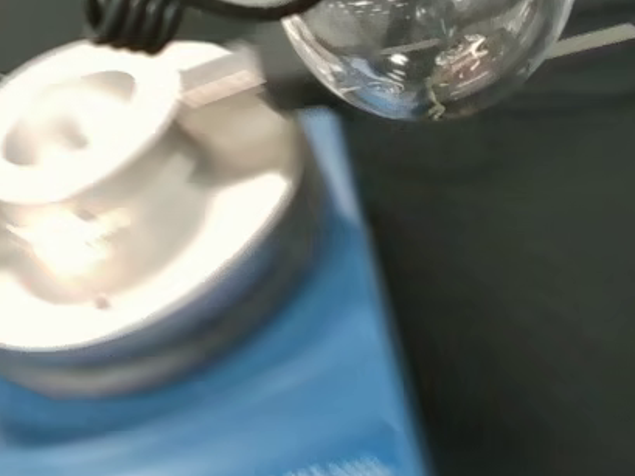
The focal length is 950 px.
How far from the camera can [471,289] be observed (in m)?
0.369

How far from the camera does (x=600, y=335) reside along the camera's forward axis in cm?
34.0

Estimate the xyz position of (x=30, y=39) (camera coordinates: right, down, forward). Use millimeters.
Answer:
(-180, -125, 591)

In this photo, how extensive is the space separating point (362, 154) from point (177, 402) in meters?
0.180

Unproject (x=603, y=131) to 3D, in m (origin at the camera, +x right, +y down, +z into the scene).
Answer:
(0.123, -0.046, 0.409)

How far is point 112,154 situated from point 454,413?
0.147 meters

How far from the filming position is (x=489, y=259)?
1.235 feet

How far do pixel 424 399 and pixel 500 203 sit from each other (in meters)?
0.099

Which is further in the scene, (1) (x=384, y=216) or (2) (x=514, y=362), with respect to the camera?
(1) (x=384, y=216)

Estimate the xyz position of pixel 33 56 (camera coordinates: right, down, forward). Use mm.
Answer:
(-173, -111, 577)

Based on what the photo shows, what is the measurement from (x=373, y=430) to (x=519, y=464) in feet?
0.221

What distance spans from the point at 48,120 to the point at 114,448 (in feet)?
0.383

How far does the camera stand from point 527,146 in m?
0.414

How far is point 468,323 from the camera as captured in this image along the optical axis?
35.8 cm

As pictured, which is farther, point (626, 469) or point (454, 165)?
point (454, 165)

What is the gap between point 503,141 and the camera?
1.378 ft

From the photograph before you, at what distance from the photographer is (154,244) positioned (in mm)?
298

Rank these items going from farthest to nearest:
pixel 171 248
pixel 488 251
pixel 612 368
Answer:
pixel 488 251 → pixel 612 368 → pixel 171 248

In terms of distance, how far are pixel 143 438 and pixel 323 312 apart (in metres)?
0.067

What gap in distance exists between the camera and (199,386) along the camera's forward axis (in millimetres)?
300

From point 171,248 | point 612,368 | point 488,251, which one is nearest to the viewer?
point 171,248

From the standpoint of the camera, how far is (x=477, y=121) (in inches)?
17.06
